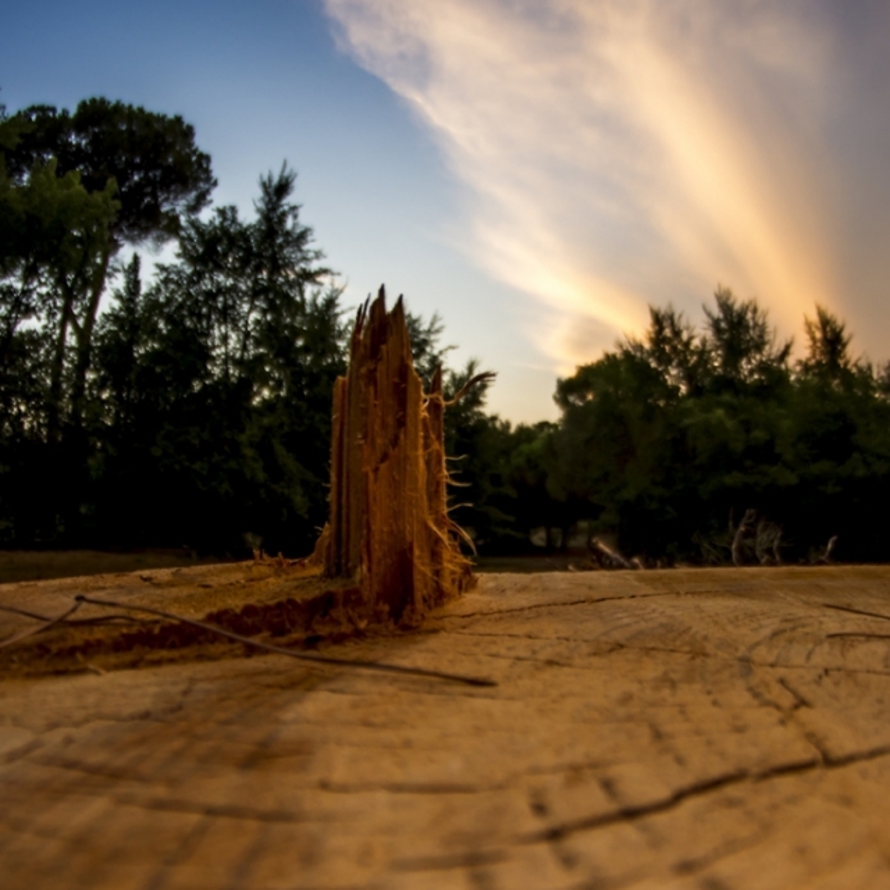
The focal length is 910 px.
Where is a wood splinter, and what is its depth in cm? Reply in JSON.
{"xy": [390, 477], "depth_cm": 27.3}
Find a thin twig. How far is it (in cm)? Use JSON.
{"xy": [285, 648], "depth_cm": 21.6}
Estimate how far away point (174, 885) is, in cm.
11.9
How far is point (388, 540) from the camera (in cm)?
27.0
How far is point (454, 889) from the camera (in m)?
0.119
